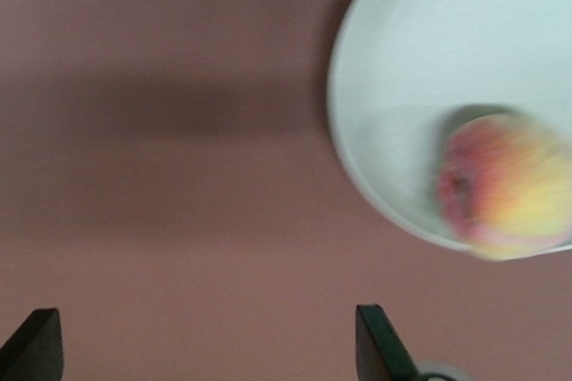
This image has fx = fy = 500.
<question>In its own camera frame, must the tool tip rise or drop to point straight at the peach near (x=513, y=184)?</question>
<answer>up</answer>
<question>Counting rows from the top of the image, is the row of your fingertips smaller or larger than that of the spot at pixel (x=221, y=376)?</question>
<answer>smaller</answer>
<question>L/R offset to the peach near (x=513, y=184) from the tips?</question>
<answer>15.2 centimeters right</answer>
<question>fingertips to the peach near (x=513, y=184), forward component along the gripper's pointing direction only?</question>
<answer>approx. 9.5 centimeters</answer>
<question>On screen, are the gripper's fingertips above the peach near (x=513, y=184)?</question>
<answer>no</answer>
